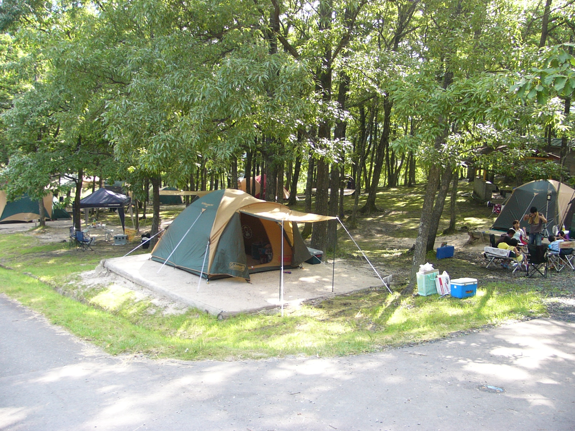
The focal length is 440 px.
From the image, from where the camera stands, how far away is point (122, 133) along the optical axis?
31.9 ft

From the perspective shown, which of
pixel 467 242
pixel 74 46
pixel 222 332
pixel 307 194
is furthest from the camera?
pixel 307 194

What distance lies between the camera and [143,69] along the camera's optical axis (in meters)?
9.88

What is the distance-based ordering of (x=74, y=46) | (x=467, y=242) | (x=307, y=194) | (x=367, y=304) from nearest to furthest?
1. (x=367, y=304)
2. (x=74, y=46)
3. (x=467, y=242)
4. (x=307, y=194)

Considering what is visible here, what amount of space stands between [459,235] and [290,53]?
974cm

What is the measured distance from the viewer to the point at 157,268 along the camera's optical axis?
420 inches

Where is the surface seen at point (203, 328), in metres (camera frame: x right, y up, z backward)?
(-1.37, -1.85, -7.19)

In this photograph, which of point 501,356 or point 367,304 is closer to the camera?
point 501,356

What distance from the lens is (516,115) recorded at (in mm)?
9523

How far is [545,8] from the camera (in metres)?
12.9

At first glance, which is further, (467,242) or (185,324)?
(467,242)

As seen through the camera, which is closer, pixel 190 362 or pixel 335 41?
pixel 190 362

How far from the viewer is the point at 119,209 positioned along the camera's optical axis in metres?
18.0

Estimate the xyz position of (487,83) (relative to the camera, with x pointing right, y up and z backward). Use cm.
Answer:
(327, 216, -718)

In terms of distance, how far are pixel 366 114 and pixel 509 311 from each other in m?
17.2

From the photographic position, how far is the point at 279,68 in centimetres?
939

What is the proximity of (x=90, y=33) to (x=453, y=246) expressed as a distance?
38.1ft

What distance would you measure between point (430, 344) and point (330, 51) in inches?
324

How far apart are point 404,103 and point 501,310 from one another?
3.94m

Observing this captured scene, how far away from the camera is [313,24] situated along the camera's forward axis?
13242mm

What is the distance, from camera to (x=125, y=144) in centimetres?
973

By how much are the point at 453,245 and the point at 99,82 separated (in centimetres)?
1210

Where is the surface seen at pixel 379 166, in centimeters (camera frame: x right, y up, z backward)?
(447, 239, -2142)
